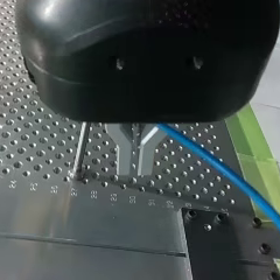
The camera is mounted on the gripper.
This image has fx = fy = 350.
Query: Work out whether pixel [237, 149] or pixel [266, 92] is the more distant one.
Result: pixel [266, 92]
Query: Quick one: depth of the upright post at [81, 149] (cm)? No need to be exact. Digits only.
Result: 34
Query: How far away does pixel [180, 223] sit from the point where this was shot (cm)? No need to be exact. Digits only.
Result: 35
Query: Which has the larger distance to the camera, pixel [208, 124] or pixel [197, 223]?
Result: pixel [208, 124]
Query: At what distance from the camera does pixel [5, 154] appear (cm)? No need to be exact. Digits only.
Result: 36
